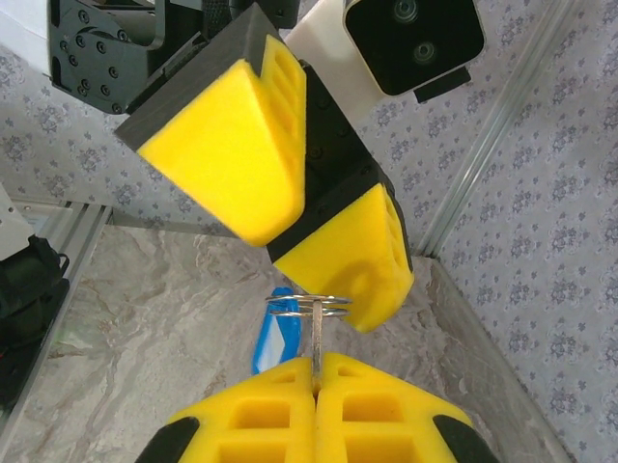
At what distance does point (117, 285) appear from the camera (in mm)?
590

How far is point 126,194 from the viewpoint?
0.73 m

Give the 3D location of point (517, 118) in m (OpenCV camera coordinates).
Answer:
(0.412, -0.227, 0.745)

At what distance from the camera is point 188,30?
0.21 meters

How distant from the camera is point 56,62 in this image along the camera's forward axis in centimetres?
22.3

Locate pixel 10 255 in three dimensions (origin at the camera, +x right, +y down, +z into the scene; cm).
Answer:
(-31.4, 2.4, 39.0)

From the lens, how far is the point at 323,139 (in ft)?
0.52

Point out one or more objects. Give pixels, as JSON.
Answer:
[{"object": "ring", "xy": [305, 301]}]

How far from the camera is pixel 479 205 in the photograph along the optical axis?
2.695 feet

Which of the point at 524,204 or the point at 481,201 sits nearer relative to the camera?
the point at 524,204

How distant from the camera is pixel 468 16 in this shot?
5.20 inches

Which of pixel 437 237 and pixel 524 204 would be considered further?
pixel 437 237

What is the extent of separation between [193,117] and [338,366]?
0.213 ft

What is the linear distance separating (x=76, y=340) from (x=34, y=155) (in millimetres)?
366

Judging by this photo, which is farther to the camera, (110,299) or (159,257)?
(159,257)

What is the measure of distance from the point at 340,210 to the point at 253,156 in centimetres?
7.9

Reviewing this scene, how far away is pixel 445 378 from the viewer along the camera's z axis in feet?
2.01

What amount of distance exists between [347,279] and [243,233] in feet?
0.19
